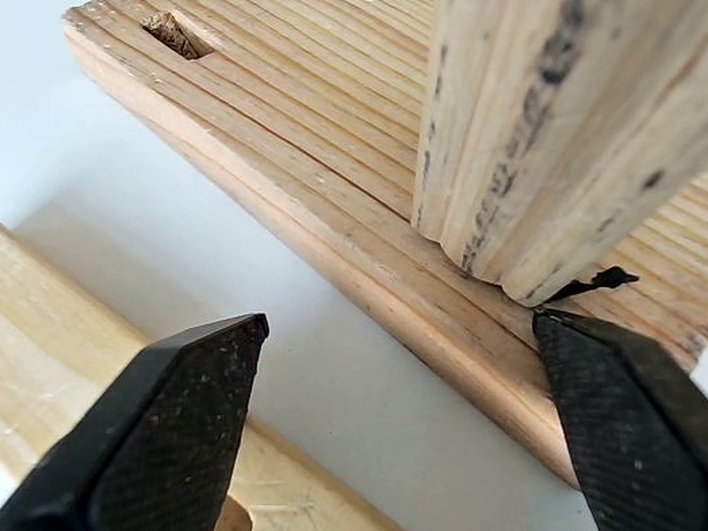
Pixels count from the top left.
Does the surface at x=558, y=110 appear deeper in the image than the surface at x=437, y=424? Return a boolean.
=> false
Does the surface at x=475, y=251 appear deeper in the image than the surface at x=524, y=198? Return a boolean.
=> true
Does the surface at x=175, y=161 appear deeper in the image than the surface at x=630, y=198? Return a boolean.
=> true
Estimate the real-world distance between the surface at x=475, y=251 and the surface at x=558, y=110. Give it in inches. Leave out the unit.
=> 1.6
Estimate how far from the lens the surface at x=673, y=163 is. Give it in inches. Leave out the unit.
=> 2.3
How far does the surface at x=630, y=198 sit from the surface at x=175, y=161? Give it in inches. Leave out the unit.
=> 6.2
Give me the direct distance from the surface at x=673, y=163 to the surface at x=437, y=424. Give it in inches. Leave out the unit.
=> 3.2
